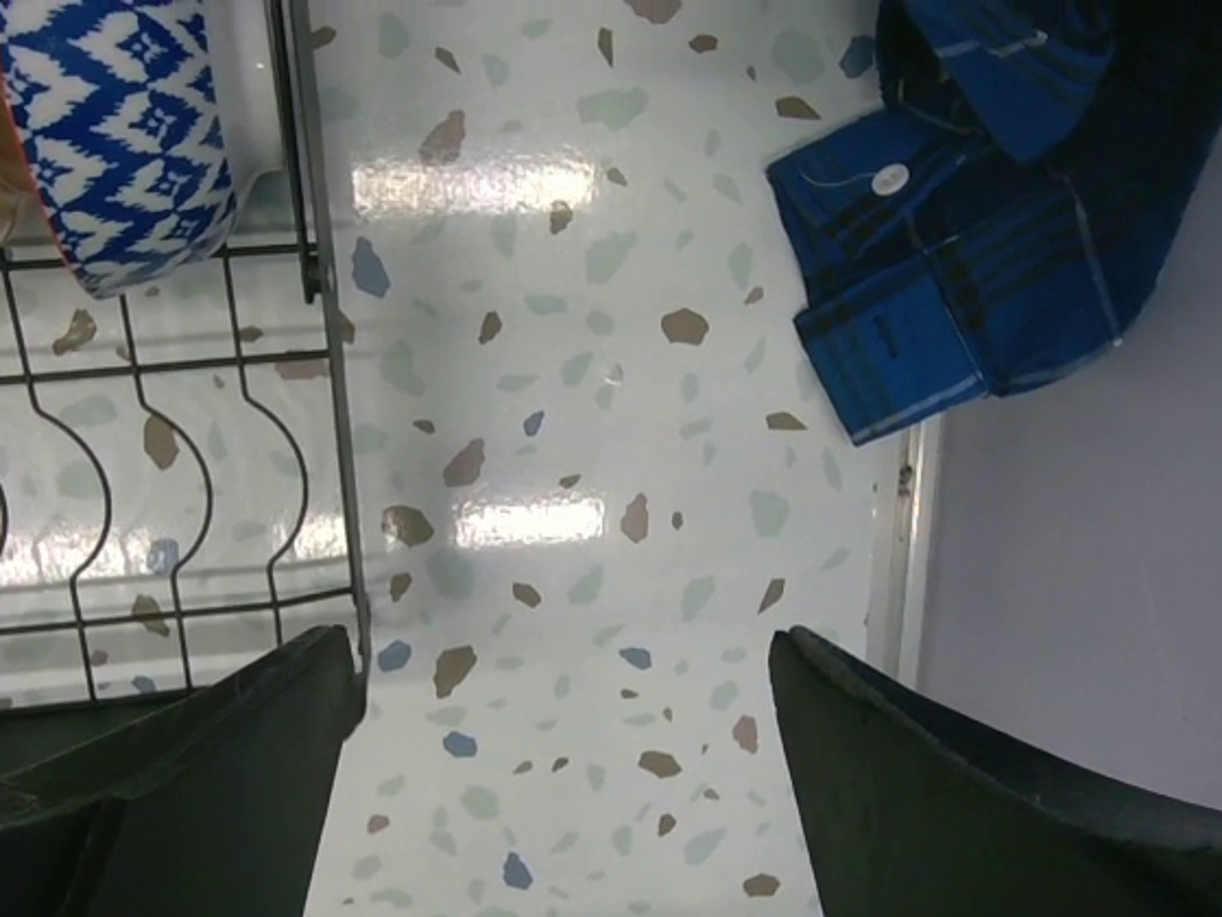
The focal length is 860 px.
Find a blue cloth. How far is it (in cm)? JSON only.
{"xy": [980, 230], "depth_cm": 30.3}
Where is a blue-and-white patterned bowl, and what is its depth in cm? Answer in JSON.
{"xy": [108, 77], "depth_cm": 18.9}
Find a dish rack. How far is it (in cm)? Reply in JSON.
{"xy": [114, 579], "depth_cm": 33.6}
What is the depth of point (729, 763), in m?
0.401
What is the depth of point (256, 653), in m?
0.353
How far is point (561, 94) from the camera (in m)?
0.309
